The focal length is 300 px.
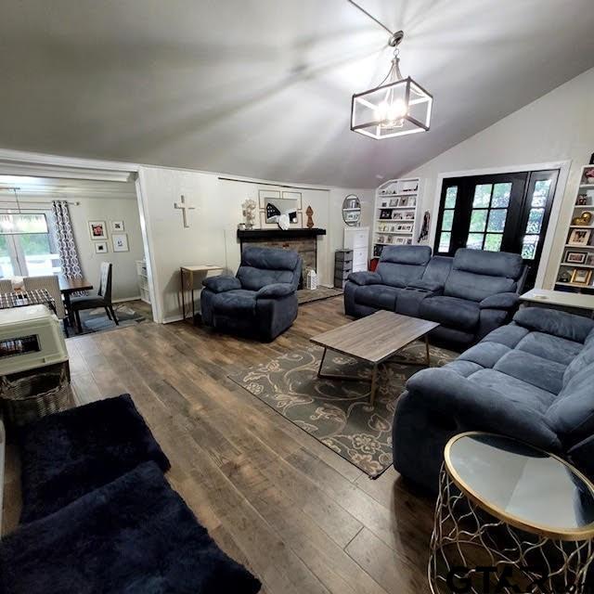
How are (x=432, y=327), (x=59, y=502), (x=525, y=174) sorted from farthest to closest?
(x=525, y=174)
(x=432, y=327)
(x=59, y=502)

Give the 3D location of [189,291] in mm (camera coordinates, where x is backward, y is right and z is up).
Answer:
(-4246, -1510, 72)

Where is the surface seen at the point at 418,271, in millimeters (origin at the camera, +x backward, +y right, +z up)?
(-4035, 1621, 342)

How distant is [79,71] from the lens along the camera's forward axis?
2186mm

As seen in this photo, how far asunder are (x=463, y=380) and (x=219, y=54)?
2807mm

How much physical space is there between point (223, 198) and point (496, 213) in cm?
422

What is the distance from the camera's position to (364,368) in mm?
2768

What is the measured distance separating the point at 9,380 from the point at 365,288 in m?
3.44

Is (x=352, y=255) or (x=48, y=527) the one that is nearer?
(x=48, y=527)

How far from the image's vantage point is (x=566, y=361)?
2035 millimetres

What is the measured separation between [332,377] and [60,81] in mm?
3088

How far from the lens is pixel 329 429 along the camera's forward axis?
1985 mm

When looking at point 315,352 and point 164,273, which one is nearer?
point 315,352

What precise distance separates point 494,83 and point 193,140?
3.61 m

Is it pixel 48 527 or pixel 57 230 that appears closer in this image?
pixel 48 527

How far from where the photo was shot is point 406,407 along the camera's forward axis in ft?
4.91

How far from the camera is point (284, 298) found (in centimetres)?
347

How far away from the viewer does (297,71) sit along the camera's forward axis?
107 inches

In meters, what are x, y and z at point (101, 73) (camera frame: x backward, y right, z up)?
(-2.25, -1.46, 1.66)

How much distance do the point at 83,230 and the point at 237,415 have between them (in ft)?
17.3

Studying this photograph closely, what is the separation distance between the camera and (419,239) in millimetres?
5660

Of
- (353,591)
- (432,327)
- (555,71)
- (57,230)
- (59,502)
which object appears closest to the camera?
(353,591)

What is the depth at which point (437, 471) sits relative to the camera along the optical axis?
4.66 feet
